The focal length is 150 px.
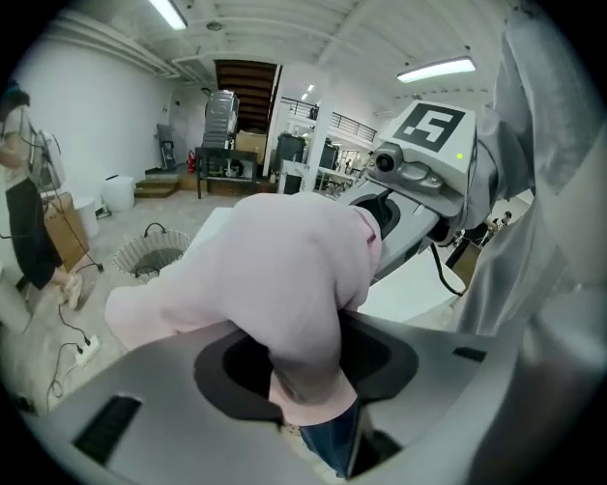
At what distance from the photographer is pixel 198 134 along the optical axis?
11.554 feet

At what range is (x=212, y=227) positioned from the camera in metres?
0.594

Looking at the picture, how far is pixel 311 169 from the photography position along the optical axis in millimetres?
2749

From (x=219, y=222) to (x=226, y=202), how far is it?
1.991 metres

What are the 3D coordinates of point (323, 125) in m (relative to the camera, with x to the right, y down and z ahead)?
(0.374, -2.238, 2.318)

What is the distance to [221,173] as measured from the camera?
2.394 m

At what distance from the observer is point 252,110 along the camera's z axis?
295.7 cm

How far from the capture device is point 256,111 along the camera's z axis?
2998 millimetres

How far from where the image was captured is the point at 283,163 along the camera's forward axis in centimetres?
223.0

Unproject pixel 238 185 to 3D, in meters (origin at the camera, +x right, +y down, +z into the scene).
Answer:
(-1.288, -1.117, 2.635)

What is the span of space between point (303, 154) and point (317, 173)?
21.25 inches

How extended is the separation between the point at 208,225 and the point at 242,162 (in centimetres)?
276.9

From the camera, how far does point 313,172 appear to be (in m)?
2.795

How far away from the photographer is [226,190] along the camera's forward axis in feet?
8.561

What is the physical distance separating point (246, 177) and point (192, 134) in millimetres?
3296

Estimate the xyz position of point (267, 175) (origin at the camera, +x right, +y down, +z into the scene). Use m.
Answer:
(-0.768, -1.425, 2.881)
